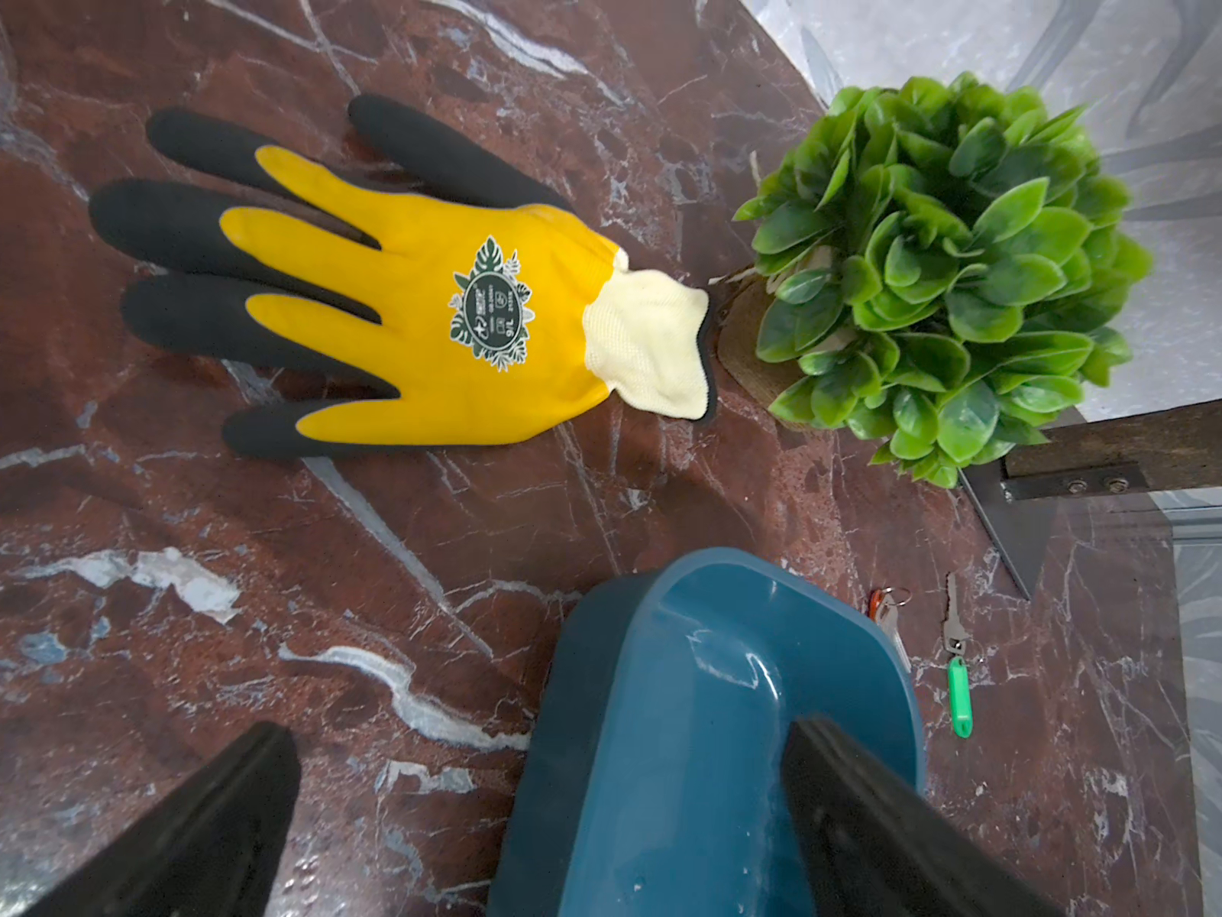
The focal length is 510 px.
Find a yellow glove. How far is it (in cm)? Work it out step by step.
Location: (503, 319)
Edge pixels: (182, 273), (708, 407)
Span in the image = sqrt((708 - 182)**2 + (407 - 273)**2) = 543 px
True span ~ 22.2 cm
Depth = focal length * true span / span in the image = 510 * 22.2 / 543 = 20.9 cm
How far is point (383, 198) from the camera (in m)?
0.180
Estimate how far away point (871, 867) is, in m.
0.072
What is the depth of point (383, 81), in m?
0.226
